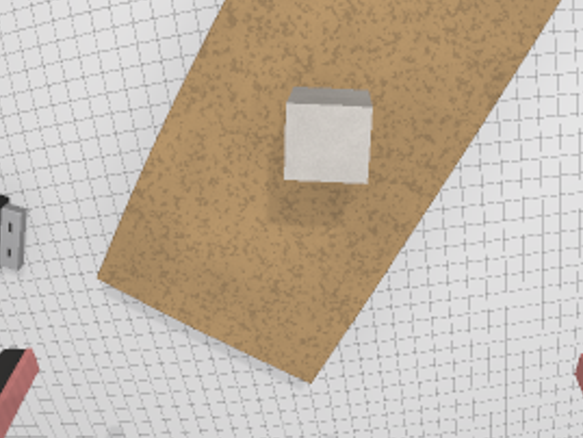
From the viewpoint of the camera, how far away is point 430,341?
304mm

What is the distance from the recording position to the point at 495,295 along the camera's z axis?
29.2 centimetres

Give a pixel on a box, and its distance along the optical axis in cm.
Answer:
[373, 5], 22.9 cm

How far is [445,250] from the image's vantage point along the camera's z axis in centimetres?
28.6

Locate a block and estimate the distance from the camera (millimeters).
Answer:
(328,135), 214 millimeters

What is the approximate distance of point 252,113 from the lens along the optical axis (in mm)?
248

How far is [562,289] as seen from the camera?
0.288 m

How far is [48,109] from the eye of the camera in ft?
0.902

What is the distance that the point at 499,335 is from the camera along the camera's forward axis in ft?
0.984
